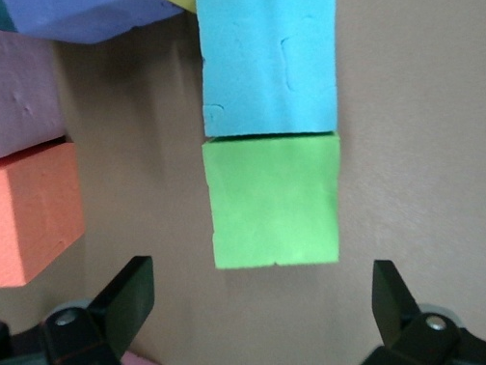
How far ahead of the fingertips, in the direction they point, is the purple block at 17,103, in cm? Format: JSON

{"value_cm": 2.9}

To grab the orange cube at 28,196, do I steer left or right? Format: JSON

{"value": "left"}

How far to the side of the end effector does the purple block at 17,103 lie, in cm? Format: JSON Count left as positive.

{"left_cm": 12.6}

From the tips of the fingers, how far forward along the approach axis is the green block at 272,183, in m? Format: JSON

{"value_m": 0.006}

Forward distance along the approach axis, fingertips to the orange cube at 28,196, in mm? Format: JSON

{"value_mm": 22}

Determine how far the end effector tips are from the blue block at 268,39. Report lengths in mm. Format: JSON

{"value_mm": 104}

